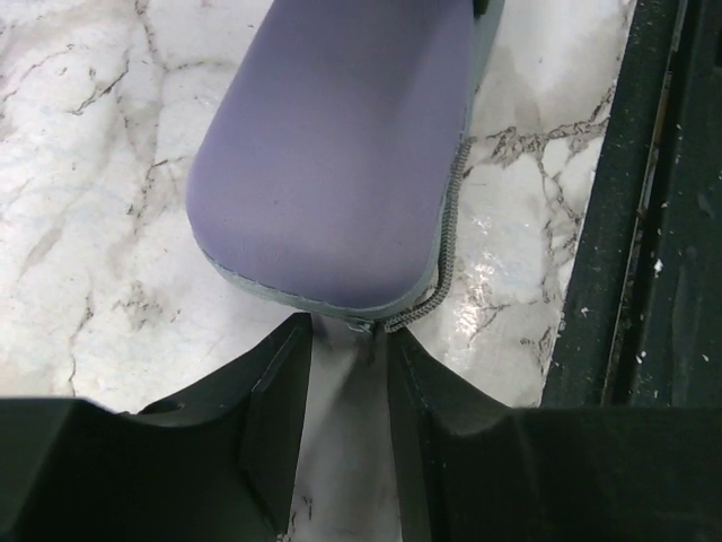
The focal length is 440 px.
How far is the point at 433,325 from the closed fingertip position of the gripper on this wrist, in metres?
0.032

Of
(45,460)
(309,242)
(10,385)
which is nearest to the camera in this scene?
(45,460)

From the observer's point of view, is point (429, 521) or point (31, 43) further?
point (31, 43)

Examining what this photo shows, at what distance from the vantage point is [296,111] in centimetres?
11.5

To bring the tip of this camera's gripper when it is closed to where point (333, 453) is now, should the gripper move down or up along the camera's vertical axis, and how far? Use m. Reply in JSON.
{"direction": "down", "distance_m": 0.039}

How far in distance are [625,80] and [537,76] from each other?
40 millimetres

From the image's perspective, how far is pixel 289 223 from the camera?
0.109 metres

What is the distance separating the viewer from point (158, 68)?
0.567ft

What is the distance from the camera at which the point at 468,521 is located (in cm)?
4.4

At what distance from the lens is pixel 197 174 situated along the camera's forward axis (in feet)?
0.365

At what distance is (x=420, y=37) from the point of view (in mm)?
121

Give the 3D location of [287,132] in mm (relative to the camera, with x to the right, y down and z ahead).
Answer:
(-20, -37, 113)

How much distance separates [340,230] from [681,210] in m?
0.148

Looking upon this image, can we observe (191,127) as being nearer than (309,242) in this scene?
No

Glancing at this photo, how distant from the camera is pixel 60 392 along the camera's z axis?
14.4 cm

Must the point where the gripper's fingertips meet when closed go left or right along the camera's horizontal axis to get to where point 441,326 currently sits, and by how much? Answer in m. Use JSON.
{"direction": "right", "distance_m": 0.034}

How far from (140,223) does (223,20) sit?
9.1 centimetres

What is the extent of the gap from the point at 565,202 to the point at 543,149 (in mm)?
23

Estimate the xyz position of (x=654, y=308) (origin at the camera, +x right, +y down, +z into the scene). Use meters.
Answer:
(0.109, 0.012, 0.164)

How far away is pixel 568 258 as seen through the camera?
0.165 meters

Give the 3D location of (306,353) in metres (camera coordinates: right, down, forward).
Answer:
(-0.017, 0.022, 0.128)

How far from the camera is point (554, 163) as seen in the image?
17.3 cm

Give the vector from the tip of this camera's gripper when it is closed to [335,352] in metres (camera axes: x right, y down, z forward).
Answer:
(-0.003, 0.007, 0.003)

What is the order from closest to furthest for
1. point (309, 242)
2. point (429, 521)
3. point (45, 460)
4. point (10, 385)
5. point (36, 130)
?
1. point (45, 460)
2. point (429, 521)
3. point (309, 242)
4. point (10, 385)
5. point (36, 130)

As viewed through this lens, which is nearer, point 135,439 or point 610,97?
point 135,439

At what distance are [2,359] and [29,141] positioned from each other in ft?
0.262

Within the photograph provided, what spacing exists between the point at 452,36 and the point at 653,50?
0.411ft
